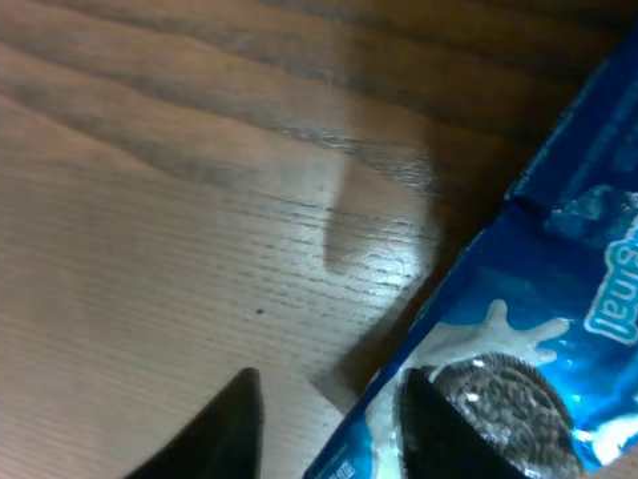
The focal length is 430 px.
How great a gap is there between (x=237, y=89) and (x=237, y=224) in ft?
0.118

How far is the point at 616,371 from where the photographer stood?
0.085 meters

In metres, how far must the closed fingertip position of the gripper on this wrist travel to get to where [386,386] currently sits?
0.020

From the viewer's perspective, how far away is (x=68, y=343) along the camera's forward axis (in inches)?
6.37

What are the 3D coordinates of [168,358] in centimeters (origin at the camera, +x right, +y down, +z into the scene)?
(-5.2, 4.1, 15.1)

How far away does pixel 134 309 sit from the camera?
0.476 ft

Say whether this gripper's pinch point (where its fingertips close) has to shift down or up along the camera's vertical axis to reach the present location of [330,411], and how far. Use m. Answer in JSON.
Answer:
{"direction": "down", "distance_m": 0.022}

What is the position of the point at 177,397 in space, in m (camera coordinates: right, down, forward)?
(-0.052, 0.058, 0.158)

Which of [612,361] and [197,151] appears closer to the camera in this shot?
[612,361]

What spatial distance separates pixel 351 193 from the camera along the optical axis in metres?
0.109

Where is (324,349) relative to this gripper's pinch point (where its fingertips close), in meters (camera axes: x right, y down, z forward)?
(0.001, -0.001, 0.036)

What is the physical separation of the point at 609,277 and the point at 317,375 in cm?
8.6

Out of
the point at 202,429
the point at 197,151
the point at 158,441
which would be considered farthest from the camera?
the point at 158,441

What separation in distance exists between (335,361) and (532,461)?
0.058 metres

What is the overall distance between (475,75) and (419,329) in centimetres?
5.9

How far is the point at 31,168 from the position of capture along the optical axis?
5.21 inches

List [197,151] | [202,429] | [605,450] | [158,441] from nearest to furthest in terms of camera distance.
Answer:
[202,429], [605,450], [197,151], [158,441]

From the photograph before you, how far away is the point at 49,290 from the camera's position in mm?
153

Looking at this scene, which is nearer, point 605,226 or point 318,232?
point 605,226

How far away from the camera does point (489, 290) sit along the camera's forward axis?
0.094m

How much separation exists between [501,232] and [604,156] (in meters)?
0.025

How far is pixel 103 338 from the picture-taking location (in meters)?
0.156

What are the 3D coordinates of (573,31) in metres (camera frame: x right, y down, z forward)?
(0.050, -0.041, 0.083)

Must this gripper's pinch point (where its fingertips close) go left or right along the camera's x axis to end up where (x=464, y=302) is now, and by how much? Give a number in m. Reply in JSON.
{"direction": "right", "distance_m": 0.032}

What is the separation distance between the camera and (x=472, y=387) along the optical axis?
3.80 inches

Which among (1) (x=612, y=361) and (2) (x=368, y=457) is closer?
(1) (x=612, y=361)

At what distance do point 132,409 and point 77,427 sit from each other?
36 millimetres
